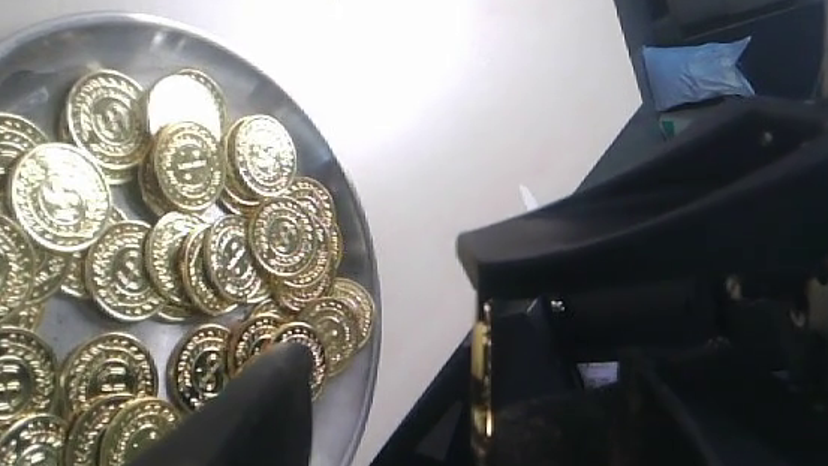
How far away from the viewer does the gold coin at pixel (59, 194) sit? Measure in cm.
Answer:
approx. 23.3 centimeters
What does the gold coin at pixel (59, 194) measure across? Measure in cm.
Answer:
approx. 3.2 centimeters
Checking: how far is the silver plate from my camera right now? Measure in cm.
Answer:
approx. 23.5 centimeters
